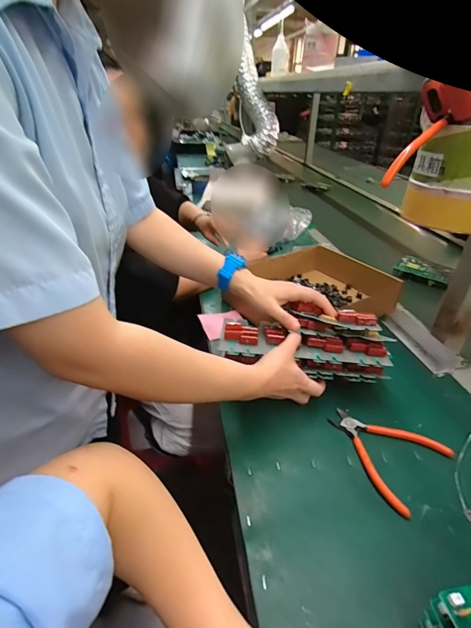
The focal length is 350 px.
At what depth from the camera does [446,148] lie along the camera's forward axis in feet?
1.410

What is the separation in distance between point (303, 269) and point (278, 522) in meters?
0.604

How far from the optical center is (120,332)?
294 mm

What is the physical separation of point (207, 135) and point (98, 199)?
2.374 meters

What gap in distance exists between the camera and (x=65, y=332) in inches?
10.31

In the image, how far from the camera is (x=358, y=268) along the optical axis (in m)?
0.792

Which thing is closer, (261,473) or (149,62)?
(261,473)

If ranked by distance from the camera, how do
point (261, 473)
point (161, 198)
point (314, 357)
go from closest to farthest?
point (261, 473) → point (314, 357) → point (161, 198)

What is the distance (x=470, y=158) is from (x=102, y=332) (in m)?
0.445

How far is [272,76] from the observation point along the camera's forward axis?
1.570 m

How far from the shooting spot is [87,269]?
27.8cm

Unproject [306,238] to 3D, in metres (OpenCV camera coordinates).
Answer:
(0.230, -0.244, 1.116)

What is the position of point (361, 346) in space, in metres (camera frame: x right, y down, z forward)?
(0.179, 0.046, 0.493)

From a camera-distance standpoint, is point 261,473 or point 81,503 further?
point 261,473

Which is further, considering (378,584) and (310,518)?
(310,518)

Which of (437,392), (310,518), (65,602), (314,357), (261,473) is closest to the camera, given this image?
(65,602)

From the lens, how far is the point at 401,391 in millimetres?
536

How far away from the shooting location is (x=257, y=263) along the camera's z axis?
0.804 m

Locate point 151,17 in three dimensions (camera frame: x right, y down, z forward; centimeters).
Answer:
(-29.6, -104.6, 122.5)

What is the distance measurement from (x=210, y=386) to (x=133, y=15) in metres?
1.417

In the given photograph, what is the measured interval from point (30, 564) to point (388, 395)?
19.19 inches

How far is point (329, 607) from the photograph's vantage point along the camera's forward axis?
1.035ft

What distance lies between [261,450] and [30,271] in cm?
34.1
